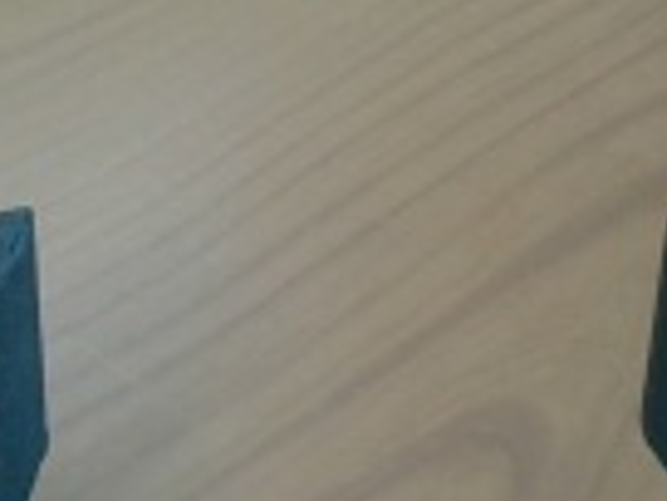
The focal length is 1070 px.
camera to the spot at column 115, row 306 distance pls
Relative to the camera, the spot at column 115, row 306 sits at a depth of 16.1 centimetres.
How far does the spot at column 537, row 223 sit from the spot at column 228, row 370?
The segment joining the spot at column 228, row 370 and the spot at column 537, row 223 has a length of 7.7 centimetres.
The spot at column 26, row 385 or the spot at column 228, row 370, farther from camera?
Of the spot at column 26, row 385 and the spot at column 228, row 370, the camera is farther from the spot at column 228, row 370.
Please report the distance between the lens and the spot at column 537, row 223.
From the lens, the spot at column 537, row 223 is about 21.1 centimetres away.
